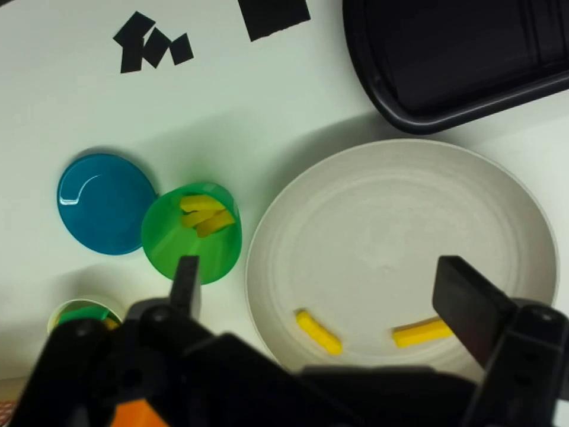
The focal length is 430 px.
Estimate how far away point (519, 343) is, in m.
0.095
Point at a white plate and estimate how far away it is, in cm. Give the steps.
Position in the image: (384, 201)
Edge pixels: (250, 247), (557, 266)
Span in pixels = sqrt((557 - 250)^2 + (266 - 247)^2) = 308 px
Physical span ≈ 24.6 cm
Depth = focal length * physical span / span in pixels = 430 * 24.6 / 308 = 34.3 cm
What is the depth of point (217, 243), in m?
0.377
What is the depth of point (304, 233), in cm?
38.9
